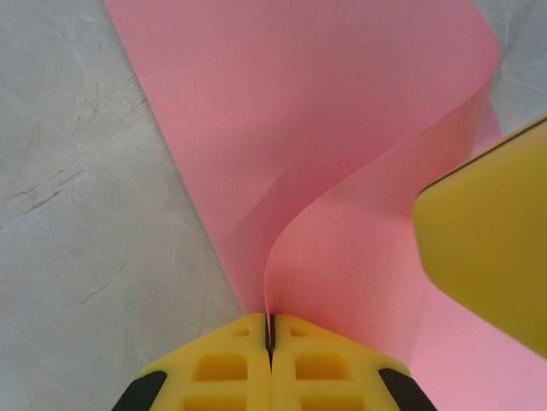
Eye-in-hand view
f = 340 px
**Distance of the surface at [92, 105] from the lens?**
3.4 in.

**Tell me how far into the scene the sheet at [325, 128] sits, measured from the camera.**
3.7 in.

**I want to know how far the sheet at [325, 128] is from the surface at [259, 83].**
0.9 in.

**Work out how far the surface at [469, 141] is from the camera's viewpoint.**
4.0 in.

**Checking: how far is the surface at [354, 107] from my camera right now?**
3.8 in.

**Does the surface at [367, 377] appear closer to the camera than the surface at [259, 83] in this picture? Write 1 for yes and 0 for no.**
1

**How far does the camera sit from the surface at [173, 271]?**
3.6 in.

